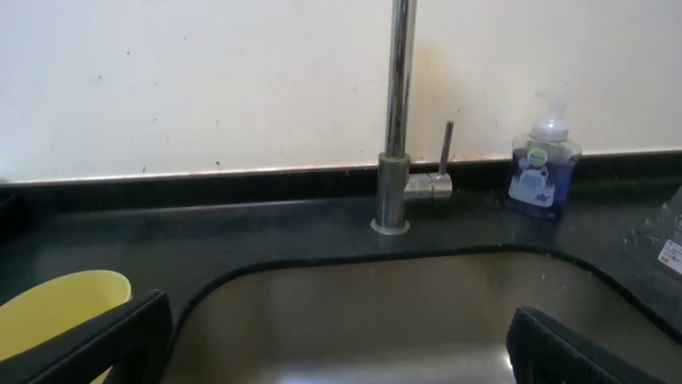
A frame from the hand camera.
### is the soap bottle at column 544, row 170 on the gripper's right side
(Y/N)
Y

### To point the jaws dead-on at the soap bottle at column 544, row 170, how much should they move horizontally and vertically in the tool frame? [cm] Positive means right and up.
[24.0, -9.5]

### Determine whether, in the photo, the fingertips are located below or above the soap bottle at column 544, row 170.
below

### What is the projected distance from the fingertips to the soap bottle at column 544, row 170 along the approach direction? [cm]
31.7

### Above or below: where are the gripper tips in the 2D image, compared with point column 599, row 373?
above

